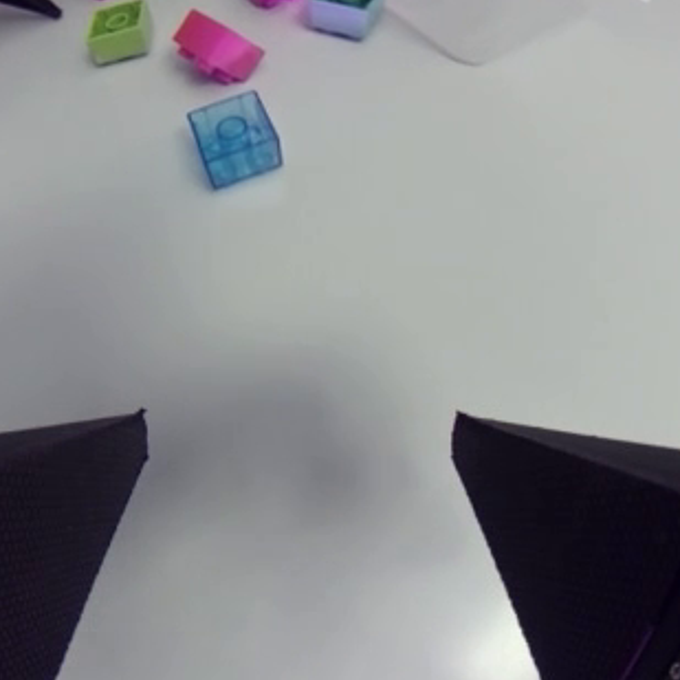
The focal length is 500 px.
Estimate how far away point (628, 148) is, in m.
0.21
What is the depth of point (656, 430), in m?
0.16
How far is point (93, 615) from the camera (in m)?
0.15
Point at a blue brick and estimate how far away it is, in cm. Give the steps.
Pixel: (234, 141)
Endpoints: (199, 152), (272, 127)
Size in pixels = sqrt((272 - 199)**2 + (152 - 127)**2) = 77 px
True size ~ 3.2 cm
Distance = focal length * true size / size in pixels = 500 * 3.2 / 77 = 20.8 cm
